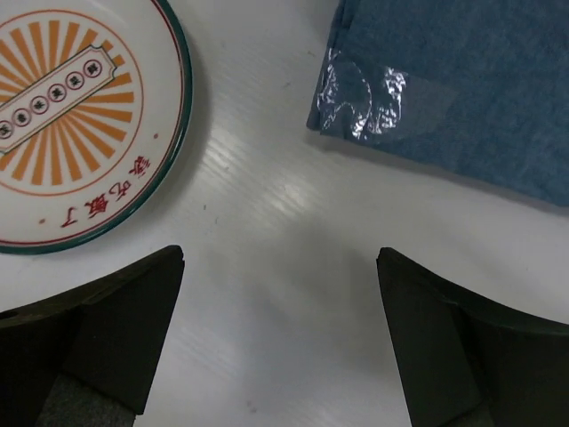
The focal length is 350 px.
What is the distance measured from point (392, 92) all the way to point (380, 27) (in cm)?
3.8

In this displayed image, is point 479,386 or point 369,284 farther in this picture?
point 369,284

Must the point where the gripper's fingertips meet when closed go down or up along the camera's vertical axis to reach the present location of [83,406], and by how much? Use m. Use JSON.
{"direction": "down", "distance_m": 0.027}

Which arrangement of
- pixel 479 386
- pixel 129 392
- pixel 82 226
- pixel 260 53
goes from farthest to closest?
pixel 260 53
pixel 82 226
pixel 129 392
pixel 479 386

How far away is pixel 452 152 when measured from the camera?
219mm

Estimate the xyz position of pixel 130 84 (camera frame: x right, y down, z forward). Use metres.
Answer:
(-0.107, -0.083, 0.229)

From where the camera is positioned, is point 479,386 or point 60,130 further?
point 60,130

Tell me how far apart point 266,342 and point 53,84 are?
220 mm

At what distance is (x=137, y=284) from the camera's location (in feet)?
0.353

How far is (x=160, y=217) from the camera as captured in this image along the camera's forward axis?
22.9cm

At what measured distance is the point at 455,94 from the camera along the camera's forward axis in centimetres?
20.5

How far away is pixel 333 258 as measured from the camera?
226 millimetres

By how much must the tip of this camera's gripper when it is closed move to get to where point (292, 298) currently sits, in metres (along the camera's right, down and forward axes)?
(0.006, 0.037, 0.076)

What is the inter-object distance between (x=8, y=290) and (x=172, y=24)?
0.202 meters

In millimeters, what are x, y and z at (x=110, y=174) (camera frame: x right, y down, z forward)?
(-117, -23, 224)

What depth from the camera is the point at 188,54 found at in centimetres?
21.4

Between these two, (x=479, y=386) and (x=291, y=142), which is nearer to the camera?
(x=479, y=386)

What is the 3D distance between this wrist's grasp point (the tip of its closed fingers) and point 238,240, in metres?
0.084

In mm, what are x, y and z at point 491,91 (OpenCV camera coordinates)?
(116, -70, 201)

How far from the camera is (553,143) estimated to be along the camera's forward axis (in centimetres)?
21.5

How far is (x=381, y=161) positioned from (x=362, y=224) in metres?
0.043

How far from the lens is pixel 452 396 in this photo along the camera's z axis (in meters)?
0.081

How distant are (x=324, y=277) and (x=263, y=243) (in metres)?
0.045

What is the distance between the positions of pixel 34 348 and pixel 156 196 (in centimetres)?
17.3

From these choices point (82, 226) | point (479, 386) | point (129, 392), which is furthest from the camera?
point (82, 226)

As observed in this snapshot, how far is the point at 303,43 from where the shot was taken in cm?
23.5

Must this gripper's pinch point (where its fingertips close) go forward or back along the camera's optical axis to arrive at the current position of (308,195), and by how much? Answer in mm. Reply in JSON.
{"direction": "forward", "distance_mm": 79}
